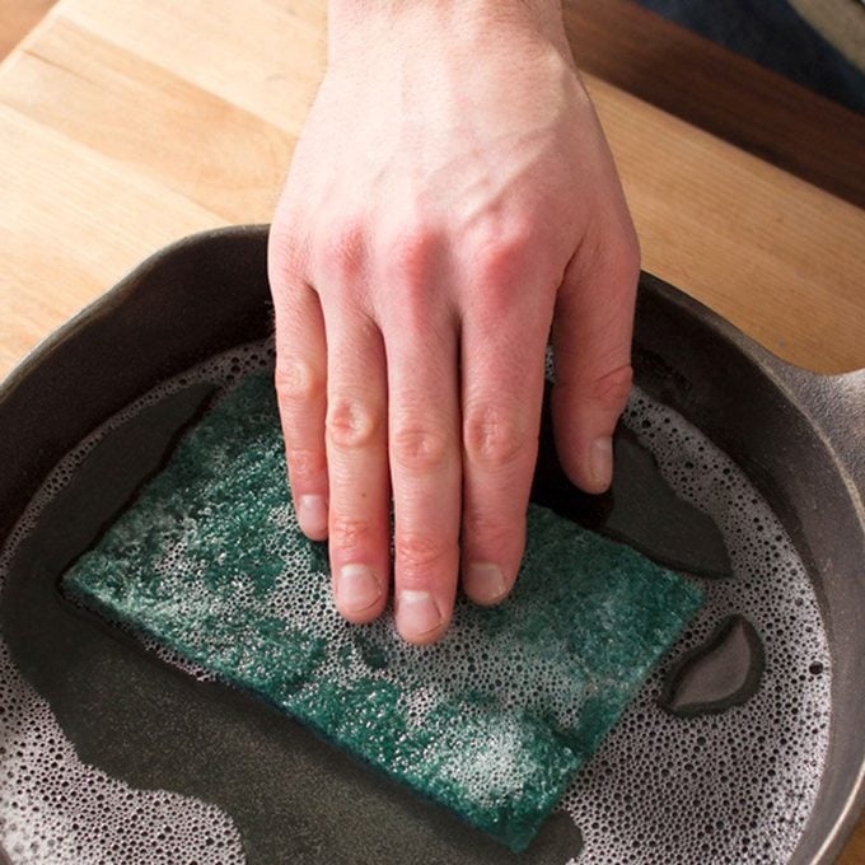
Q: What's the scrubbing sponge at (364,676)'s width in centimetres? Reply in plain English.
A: Something like 8.4 cm.
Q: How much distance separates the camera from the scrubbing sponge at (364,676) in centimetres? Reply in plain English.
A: Estimated at 52.9 cm.
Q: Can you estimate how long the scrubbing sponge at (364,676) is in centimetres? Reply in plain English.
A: Somewhere around 15.0 cm.
